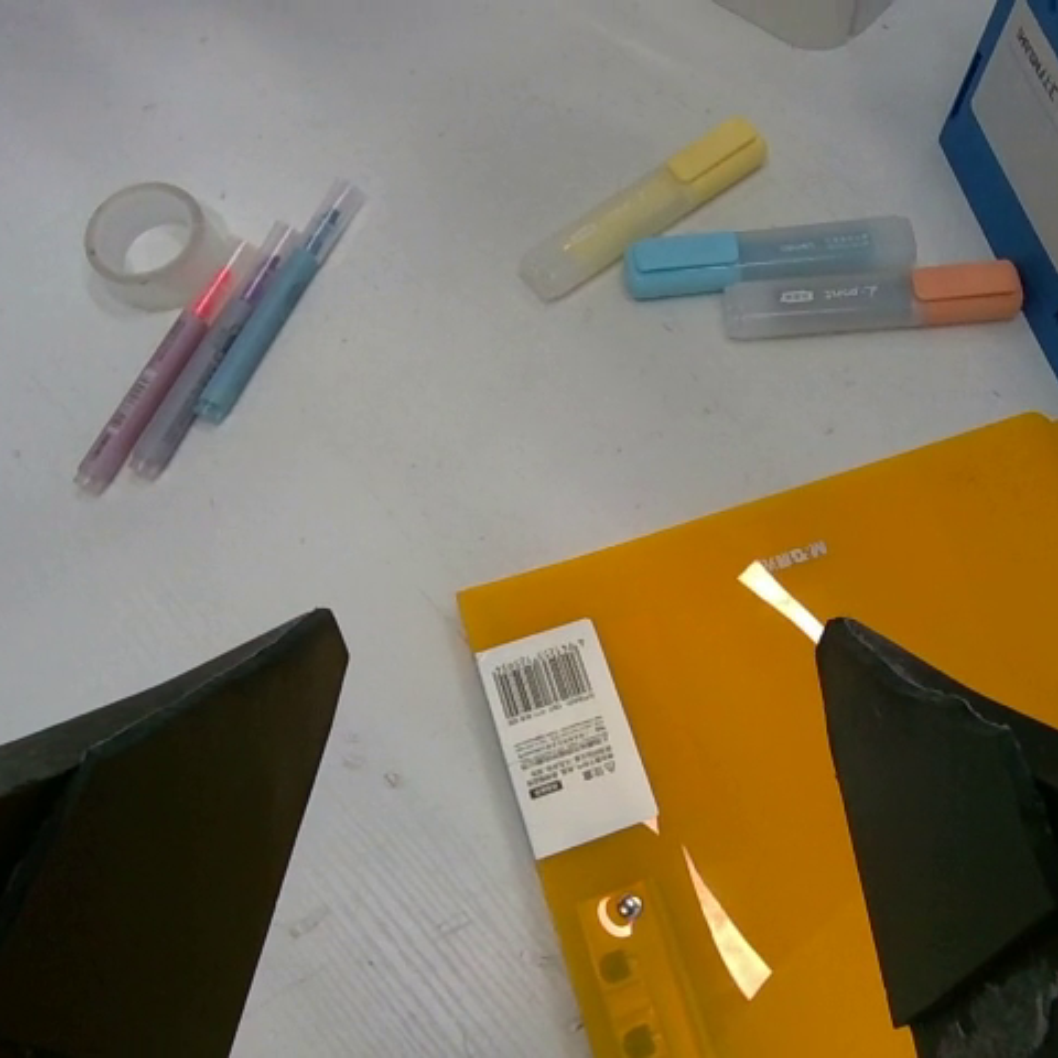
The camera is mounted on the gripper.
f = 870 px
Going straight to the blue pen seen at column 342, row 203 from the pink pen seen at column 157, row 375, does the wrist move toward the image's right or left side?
right
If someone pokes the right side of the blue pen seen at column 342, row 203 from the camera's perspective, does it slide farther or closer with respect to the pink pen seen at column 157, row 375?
closer
